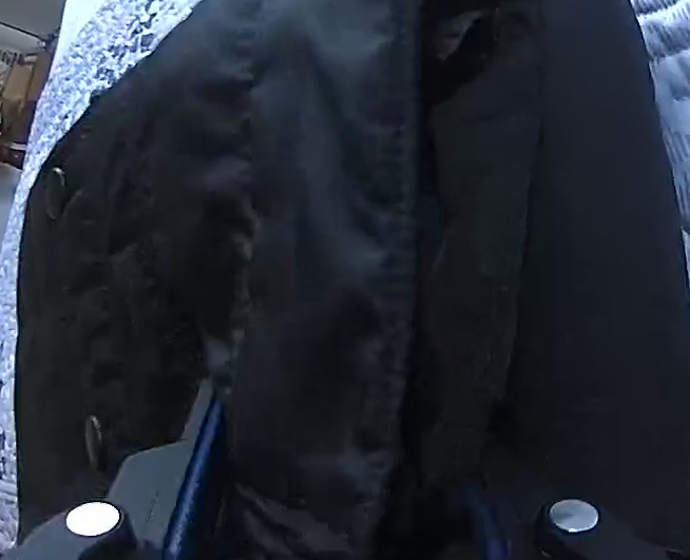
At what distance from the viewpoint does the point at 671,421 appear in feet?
0.410

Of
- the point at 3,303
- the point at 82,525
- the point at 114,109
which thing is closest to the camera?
the point at 82,525

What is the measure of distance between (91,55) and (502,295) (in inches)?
33.25

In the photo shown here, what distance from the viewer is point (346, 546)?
92mm

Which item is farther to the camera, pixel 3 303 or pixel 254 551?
pixel 3 303

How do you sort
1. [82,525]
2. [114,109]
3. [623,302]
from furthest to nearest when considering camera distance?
[114,109]
[623,302]
[82,525]

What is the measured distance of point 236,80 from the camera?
0.387ft

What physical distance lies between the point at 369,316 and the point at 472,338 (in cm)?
1.7

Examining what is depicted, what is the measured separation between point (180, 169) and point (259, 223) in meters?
0.034

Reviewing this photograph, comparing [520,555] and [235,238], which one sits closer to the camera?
[520,555]

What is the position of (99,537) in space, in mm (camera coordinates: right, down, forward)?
(-30, 33, 73)

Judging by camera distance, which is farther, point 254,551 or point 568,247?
point 568,247

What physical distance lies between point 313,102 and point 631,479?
0.096 meters

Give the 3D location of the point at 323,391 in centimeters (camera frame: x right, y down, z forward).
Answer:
(-0.3, 1.7, 9.7)

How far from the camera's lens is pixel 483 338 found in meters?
0.099

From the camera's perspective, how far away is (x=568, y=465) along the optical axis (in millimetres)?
116

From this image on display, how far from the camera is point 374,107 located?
0.094 metres

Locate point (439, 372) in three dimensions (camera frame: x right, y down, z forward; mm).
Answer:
(14, 14, 97)

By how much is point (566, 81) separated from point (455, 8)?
3.6cm

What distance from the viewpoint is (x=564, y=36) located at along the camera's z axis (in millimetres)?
138

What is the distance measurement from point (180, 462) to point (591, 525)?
0.196 ft

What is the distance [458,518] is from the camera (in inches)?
3.55

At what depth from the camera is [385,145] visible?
9.3 cm
